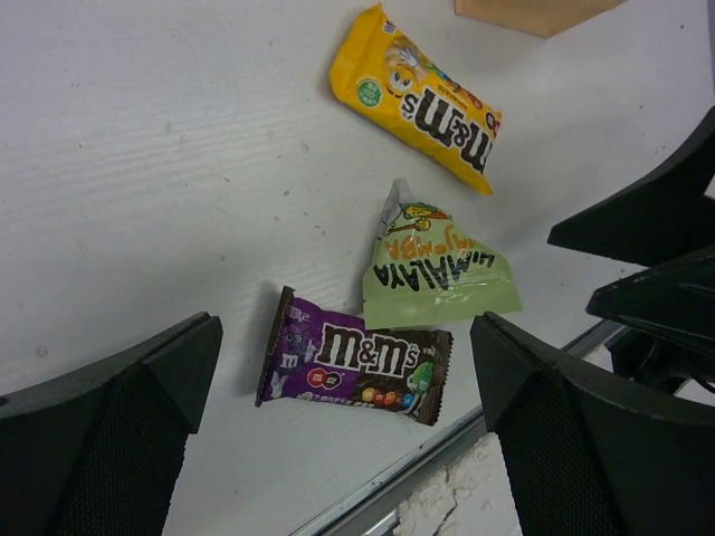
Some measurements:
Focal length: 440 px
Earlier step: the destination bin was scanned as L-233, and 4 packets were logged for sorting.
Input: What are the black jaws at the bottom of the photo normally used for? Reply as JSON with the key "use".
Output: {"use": "gripping and picking up objects"}
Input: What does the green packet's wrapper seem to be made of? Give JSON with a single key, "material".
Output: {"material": "thin plastic film"}
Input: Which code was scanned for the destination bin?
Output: L-233
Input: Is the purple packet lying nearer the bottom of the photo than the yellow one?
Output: Yes, it is.
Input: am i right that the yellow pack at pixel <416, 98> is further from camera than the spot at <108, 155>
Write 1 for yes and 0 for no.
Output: 1
